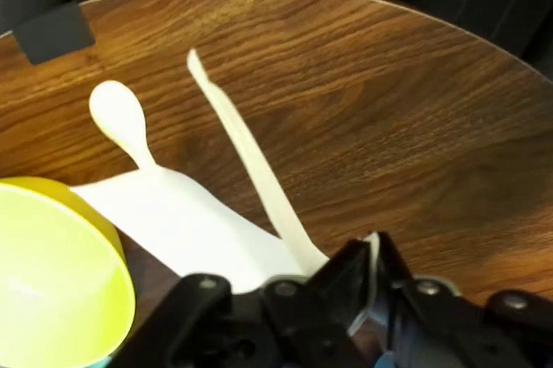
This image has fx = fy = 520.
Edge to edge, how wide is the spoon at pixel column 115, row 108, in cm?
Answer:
The spoon at pixel column 115, row 108 has a width of 3.2 cm.
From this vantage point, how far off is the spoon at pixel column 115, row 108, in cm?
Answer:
From the lens, the spoon at pixel column 115, row 108 is about 36.9 cm away.
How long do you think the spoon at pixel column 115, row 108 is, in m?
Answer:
At full length, the spoon at pixel column 115, row 108 measures close to 0.070 m.
